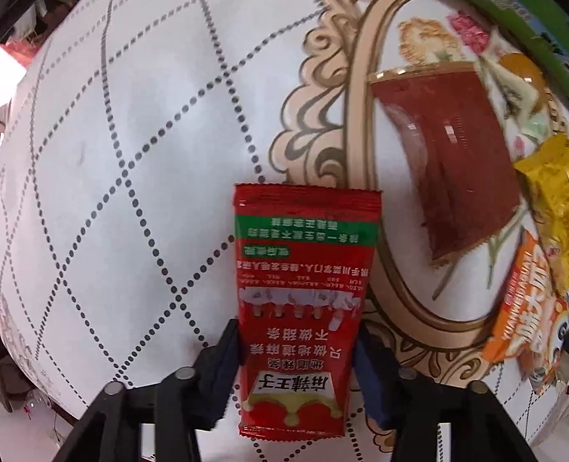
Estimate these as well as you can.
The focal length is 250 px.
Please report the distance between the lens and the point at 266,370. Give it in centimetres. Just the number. 9.3
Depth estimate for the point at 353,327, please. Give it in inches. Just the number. 3.5
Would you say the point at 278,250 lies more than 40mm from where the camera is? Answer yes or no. Yes
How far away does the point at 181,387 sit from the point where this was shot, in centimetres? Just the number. 6.1
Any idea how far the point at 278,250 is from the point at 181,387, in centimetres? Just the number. 5.4
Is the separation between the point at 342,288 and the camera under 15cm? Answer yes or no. Yes
